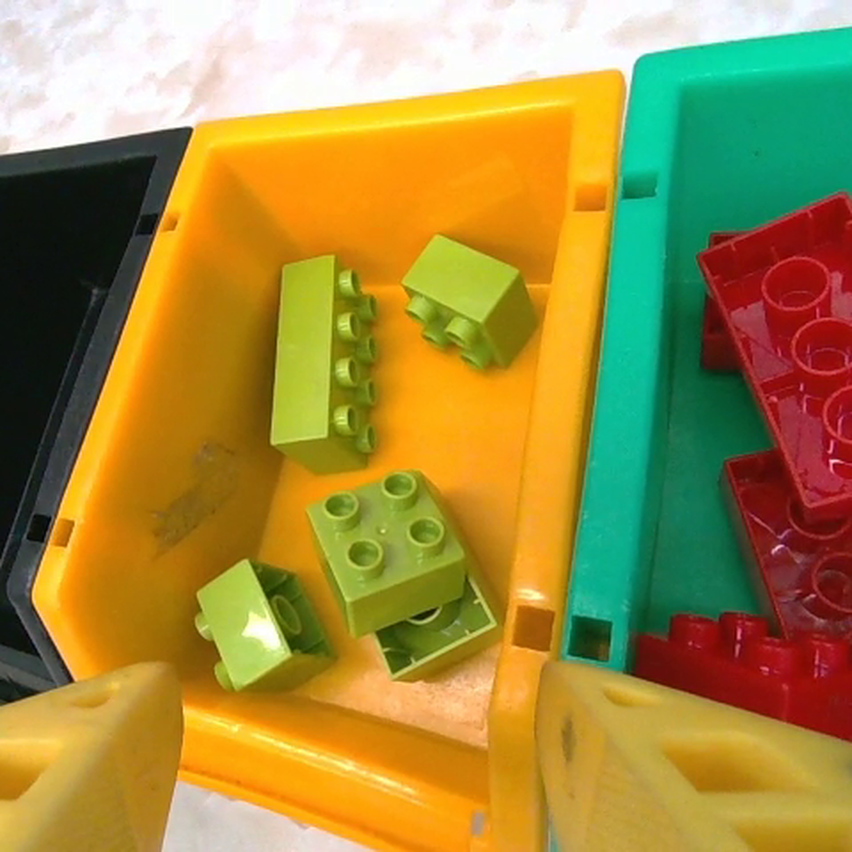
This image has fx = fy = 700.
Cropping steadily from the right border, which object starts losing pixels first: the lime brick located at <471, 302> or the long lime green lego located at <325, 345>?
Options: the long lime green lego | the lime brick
the lime brick
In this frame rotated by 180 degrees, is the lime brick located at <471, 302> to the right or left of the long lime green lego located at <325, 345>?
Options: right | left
left
